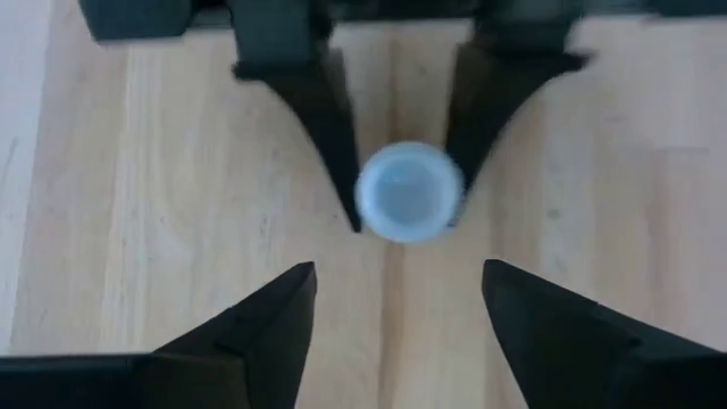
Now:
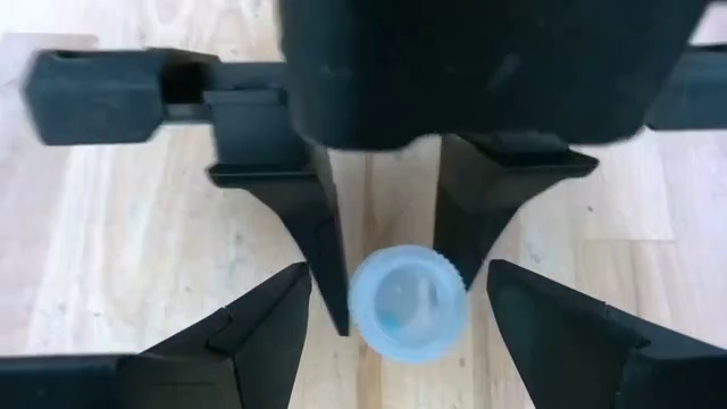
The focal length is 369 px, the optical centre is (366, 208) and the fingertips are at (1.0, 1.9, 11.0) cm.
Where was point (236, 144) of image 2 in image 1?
[254, 44]
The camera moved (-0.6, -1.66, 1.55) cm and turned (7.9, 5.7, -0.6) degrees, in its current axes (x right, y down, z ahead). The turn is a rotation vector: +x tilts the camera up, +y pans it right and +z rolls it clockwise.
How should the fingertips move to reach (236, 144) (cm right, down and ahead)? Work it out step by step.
Match in image 1: (254, 44)
Lens distortion: small
Corrected for the turn = (254, 44) rotated by (-7.9, -5.7, 0.6) degrees = (221, 96)
Disparity in y = 96 − 144 = -48 px
Pixels from centre = 96 − 208 = -112 px
Depth = (focal length × move down − pixels from centre × move ahead) ÷ disparity = (369 × (-1.66) − (-112) × 1.55) ÷ (-48) = (-612.54 − (-173.6)) ÷ (-48) = -438.94 ÷ (-48) = 9.1 cm
Right of the camera = (x − centre x) × depth ÷ focal length = (236 − 366) × 9.1 ÷ 369 = -3.2 cm
Down from the camera = (y − centre y) × depth ÷ focal length = (144 − 208) × 9.1 ÷ 369 = -1.6 cm
Offset = (right, down, depth) − fingertips = (-3.2, -1.6, 9.1) − (1.0, 1.9, 11.0) = (-4.2, -3.5, -1.9) cm
If I closed now, would that point be between the fingertips? no
